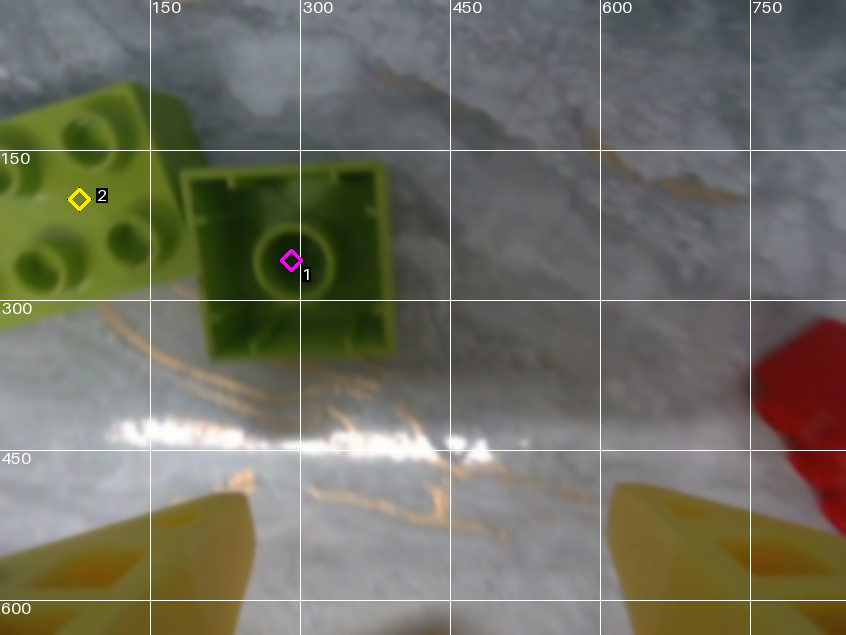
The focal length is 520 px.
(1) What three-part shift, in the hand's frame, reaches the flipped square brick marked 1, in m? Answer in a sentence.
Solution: You'd move 0.027 m to the left, 0.038 m up and 0.028 m forward.
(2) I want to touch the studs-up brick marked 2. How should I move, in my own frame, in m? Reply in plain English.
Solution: 0.058 m to the left, 0.054 m up and 0.015 m forward from the fingertips.
